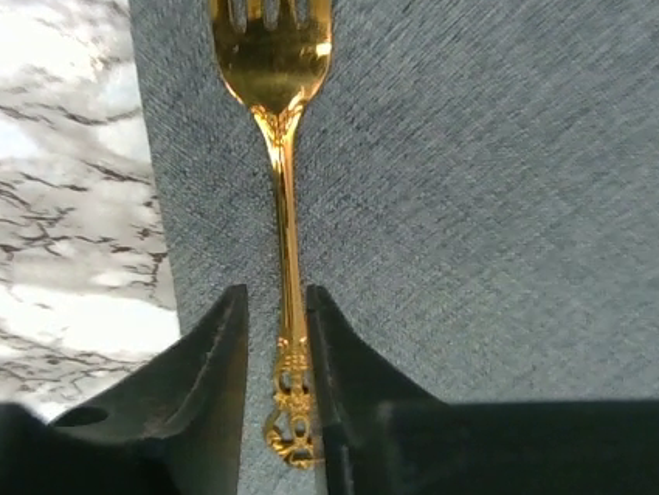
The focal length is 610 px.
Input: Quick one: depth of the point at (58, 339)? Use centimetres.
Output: Roughly 18.7 centimeters.
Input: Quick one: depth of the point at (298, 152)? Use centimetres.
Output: Roughly 15.4 centimeters.
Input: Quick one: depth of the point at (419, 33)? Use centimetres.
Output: Roughly 14.0 centimeters.
